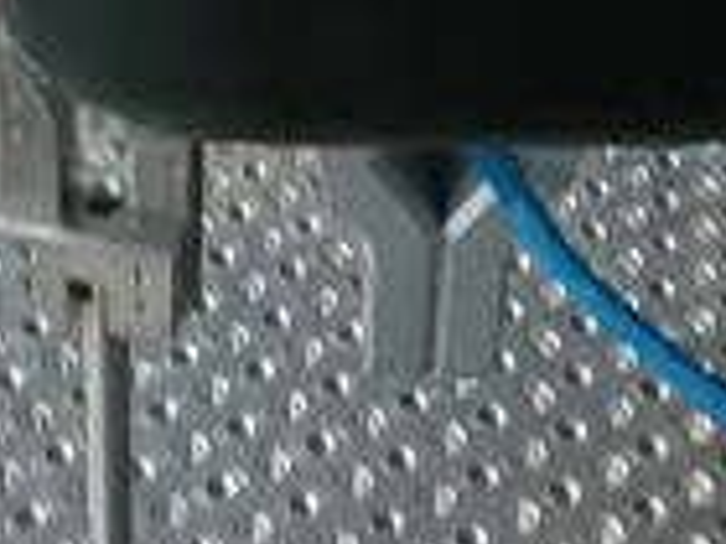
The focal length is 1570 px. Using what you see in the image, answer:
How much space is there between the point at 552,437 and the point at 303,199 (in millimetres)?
109

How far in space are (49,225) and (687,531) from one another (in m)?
0.191

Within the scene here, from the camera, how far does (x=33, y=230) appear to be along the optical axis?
251mm

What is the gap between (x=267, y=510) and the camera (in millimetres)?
369

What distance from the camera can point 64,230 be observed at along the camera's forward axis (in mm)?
249

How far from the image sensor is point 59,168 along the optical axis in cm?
24.7

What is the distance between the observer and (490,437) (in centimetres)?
39.2

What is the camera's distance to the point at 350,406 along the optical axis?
396 millimetres

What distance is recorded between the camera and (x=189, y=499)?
0.369 m

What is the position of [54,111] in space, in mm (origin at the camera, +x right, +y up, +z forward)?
(-48, 25, 242)

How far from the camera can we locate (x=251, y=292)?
0.429 m

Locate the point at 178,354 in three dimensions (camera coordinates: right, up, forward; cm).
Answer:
(-4.8, -2.2, 40.8)

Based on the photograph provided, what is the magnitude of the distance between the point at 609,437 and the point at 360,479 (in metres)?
0.064

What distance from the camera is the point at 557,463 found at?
38.8 centimetres

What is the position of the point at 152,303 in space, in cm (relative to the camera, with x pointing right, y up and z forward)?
(-3.5, -0.5, 25.8)
